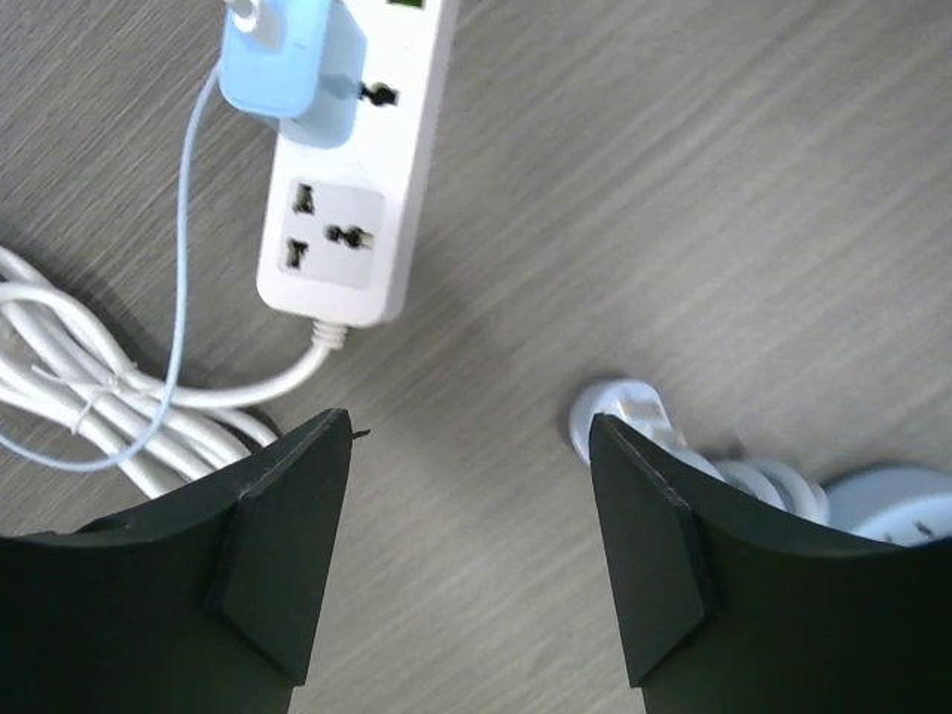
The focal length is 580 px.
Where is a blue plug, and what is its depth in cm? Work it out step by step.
Location: (289, 67)
Endpoints: (222, 45), (320, 63)
Apparent span = √((320 - 222)² + (63 - 45)²) = 100 px
True span ≈ 2.8 cm
Depth = focal length · true span / apparent span = 580 · 2.8 / 100 = 16.2 cm
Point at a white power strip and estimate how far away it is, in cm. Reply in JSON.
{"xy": [344, 194], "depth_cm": 20.3}
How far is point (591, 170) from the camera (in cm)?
22.6
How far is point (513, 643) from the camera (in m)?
0.255
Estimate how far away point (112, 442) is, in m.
0.222
